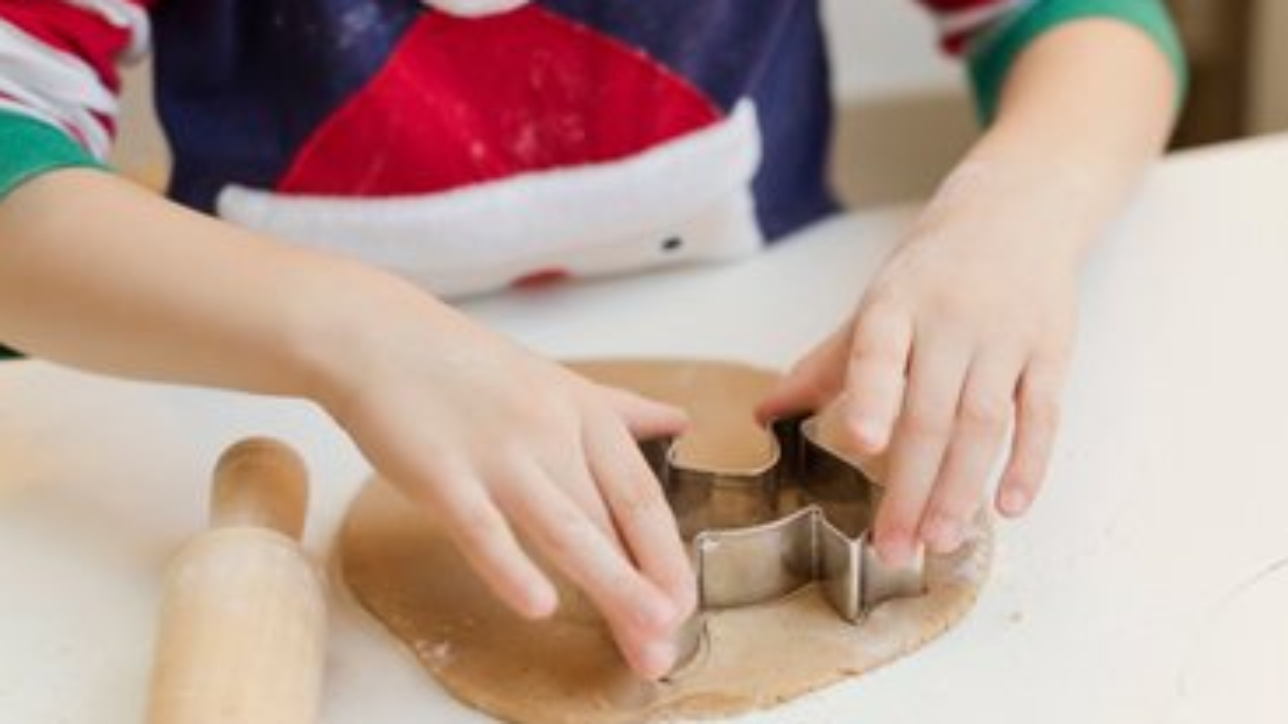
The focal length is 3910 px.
the cookie dough located at (575, 634) real-world length	0.20 m
the cookie dough located at (575, 634) z-depth	1.24 m
